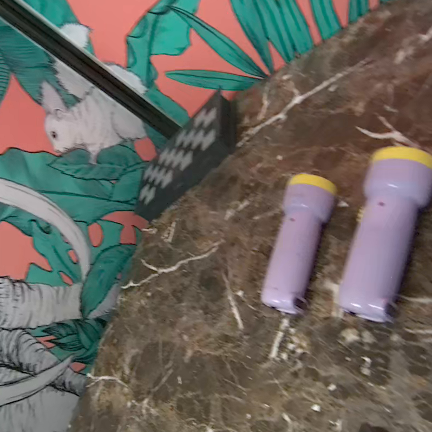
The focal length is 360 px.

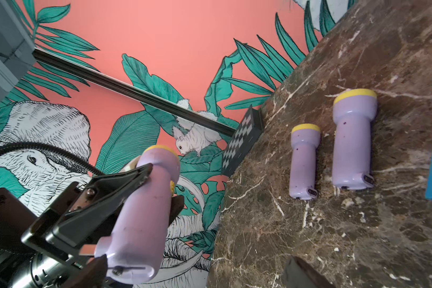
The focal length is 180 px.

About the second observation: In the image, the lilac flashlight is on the right.
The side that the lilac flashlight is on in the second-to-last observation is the right.
